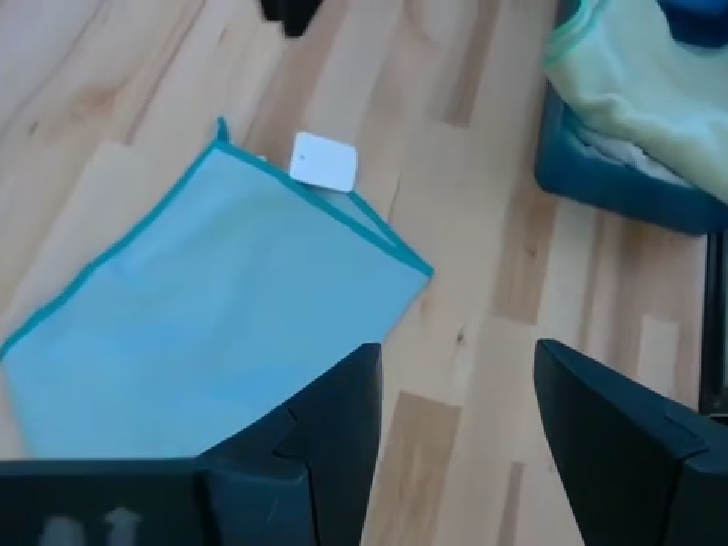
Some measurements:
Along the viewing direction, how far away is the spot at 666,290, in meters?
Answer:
~0.386 m.
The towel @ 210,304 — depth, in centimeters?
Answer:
~35.1 cm.
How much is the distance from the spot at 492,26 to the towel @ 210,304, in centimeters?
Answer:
~35.6 cm.
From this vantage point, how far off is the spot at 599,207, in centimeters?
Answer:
~40.0 cm.
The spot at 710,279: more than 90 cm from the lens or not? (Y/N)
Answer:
N.
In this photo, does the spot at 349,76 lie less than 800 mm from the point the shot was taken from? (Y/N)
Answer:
Y.
